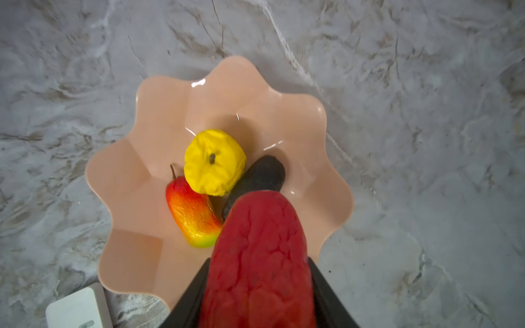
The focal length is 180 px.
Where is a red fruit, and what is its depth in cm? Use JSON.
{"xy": [259, 292], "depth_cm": 6.5}
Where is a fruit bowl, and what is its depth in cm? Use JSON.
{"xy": [150, 262], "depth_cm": 18.4}
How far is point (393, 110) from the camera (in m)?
0.260
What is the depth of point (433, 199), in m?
0.243
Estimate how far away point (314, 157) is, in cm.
20.4
